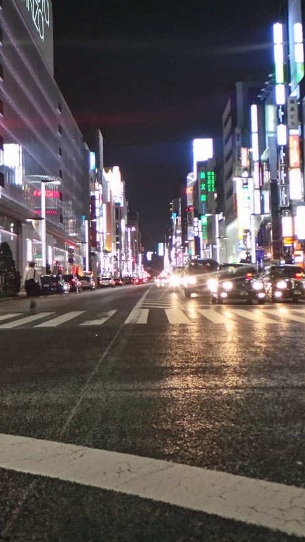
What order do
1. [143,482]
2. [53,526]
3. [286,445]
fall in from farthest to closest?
[286,445] → [143,482] → [53,526]

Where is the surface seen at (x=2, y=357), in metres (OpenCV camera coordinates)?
(-2.05, 1.17, 8.36)

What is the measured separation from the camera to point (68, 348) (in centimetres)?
908

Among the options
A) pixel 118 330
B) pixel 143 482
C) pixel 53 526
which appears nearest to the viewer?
pixel 53 526

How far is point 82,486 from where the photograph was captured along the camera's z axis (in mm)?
3078

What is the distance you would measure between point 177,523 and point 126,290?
151 ft

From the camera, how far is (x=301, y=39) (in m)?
49.6

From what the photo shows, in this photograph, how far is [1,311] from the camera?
19.5m

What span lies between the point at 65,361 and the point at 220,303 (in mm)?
14482

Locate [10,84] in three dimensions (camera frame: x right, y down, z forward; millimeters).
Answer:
(-11209, -14671, 47174)

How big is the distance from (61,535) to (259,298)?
19036 millimetres

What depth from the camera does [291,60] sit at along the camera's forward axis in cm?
5161

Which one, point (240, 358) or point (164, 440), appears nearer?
point (164, 440)

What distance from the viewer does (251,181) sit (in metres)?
75.2

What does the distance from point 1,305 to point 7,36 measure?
96.2ft

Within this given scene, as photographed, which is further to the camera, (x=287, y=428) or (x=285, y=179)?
(x=285, y=179)

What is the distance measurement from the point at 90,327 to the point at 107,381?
21.1 feet

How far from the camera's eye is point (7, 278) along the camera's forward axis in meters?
35.9

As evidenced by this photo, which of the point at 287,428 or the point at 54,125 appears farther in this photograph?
the point at 54,125

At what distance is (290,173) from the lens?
50.6 m

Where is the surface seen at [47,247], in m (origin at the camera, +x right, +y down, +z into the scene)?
(-11.67, -2.66, 67.34)

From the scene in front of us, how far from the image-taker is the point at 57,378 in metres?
6.48

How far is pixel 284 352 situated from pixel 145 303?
45.6ft
